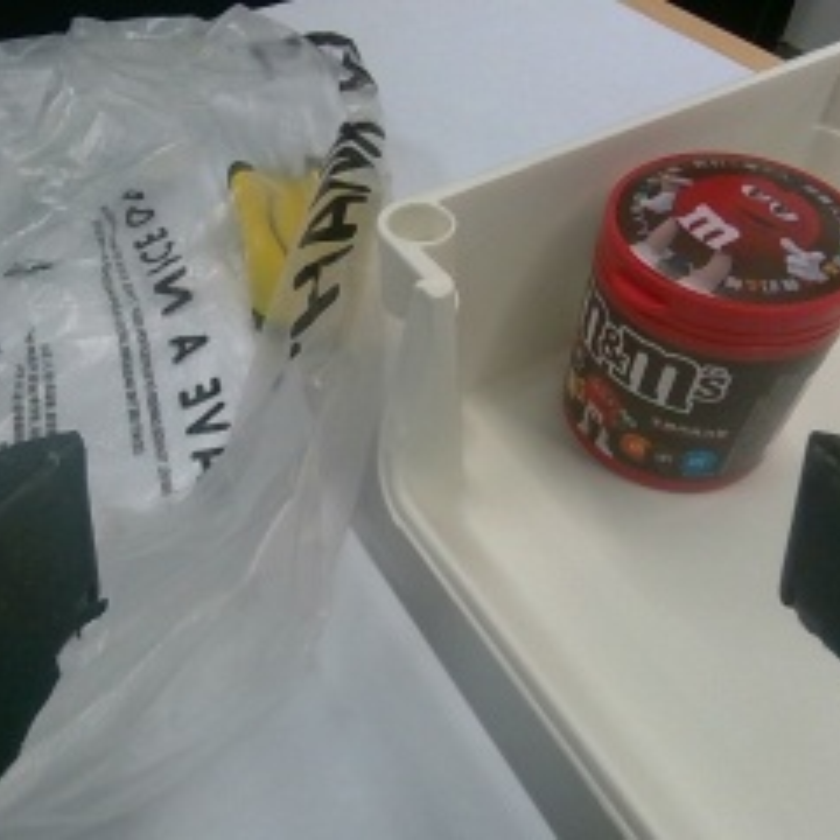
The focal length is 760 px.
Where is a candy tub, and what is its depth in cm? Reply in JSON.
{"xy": [708, 316], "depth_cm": 17.4}
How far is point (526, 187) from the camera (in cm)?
20.0
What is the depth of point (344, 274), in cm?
21.7
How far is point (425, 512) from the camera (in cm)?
20.2
